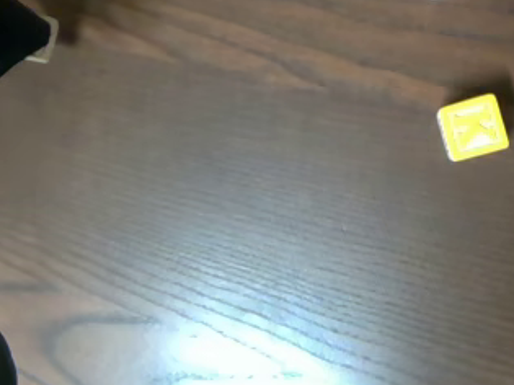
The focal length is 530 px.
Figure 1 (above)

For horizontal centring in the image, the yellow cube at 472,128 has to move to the left.
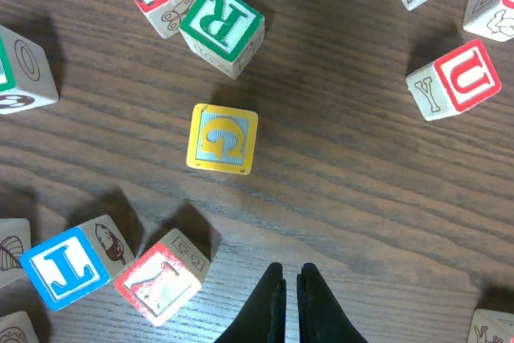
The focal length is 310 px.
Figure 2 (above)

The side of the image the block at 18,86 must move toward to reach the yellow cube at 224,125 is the right.
